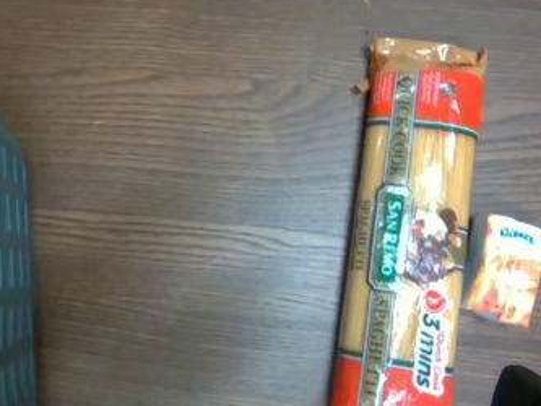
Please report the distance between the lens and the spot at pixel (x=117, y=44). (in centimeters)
Estimated at 44.5 cm.
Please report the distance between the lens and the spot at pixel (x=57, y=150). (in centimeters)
Estimated at 43.0 cm.
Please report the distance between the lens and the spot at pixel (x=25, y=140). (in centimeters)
Estimated at 42.9 cm.
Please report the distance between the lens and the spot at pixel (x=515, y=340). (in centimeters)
Estimated at 43.5 cm.
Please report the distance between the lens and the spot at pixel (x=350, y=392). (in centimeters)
Estimated at 39.4 cm.
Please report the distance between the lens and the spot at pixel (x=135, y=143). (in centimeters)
Estimated at 43.5 cm.
